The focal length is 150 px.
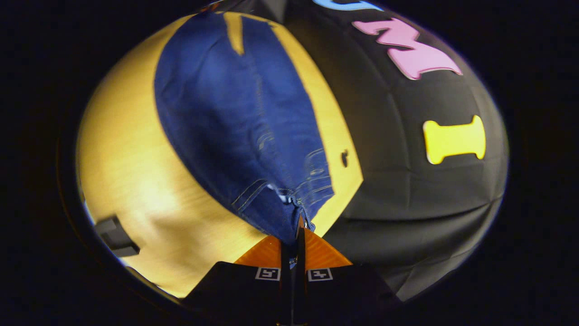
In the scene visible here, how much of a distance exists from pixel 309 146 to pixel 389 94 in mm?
337

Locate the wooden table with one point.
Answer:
(135, 181)

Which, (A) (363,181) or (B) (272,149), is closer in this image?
(B) (272,149)

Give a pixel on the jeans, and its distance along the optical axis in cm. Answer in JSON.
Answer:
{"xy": [235, 136], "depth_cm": 17.5}

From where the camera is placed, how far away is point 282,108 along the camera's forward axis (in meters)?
0.258

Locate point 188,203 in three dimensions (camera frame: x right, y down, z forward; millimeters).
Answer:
(-124, 51, 140)

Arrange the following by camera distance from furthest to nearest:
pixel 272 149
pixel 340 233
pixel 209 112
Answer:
1. pixel 340 233
2. pixel 272 149
3. pixel 209 112

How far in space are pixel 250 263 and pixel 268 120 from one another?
8.59 inches

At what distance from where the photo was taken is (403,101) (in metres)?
0.294

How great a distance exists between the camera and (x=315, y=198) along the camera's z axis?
0.296 metres

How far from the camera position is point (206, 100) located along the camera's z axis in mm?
146

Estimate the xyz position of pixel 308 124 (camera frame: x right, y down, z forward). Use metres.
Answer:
(0.040, -0.106, 0.311)

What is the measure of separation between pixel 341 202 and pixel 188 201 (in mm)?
402

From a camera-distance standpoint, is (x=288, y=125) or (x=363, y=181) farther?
(x=363, y=181)

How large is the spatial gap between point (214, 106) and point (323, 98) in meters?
0.368

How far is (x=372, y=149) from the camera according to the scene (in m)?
0.464

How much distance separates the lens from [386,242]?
1.364ft

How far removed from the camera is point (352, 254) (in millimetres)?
459

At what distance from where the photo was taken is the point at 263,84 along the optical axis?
223mm
